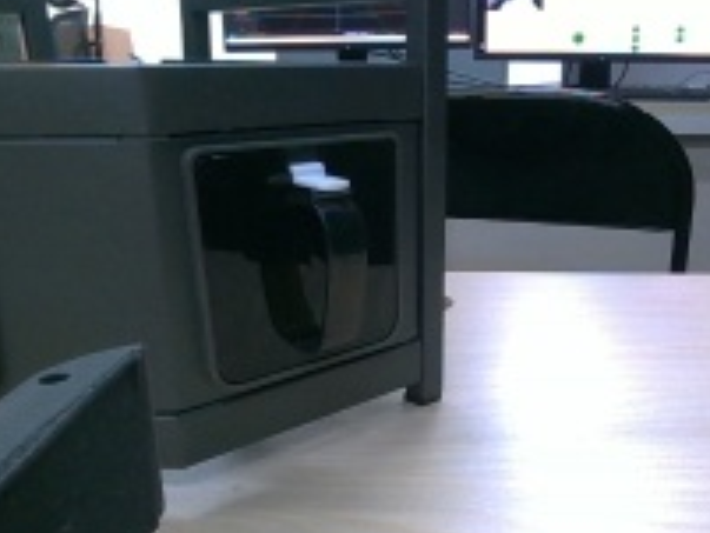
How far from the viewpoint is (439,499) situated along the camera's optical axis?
0.702ft

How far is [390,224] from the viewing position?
9.18 inches

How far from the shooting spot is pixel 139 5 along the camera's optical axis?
3.12m

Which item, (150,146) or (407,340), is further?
(407,340)

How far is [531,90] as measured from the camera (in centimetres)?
99.4

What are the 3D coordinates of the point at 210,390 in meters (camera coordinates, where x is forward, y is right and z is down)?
(0.201, -0.036, 0.032)

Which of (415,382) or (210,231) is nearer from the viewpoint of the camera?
(210,231)

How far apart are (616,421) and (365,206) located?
0.398 feet

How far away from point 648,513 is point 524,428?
2.55 inches

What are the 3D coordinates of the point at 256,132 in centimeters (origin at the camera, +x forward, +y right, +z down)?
(19.7, -2.4, -3.3)

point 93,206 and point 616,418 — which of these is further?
point 616,418

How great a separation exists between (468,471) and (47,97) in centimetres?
15.1

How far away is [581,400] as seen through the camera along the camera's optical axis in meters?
0.28

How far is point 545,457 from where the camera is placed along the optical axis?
0.778 feet

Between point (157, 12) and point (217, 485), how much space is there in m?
3.13

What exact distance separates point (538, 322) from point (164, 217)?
10.08 inches

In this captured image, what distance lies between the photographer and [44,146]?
7.31 inches

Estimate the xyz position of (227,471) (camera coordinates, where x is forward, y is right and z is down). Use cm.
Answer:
(23.6, -3.8, 6.3)

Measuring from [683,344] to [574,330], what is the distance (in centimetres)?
5.5

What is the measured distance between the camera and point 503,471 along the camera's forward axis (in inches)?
9.01

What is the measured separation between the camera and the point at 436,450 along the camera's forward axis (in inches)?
9.71
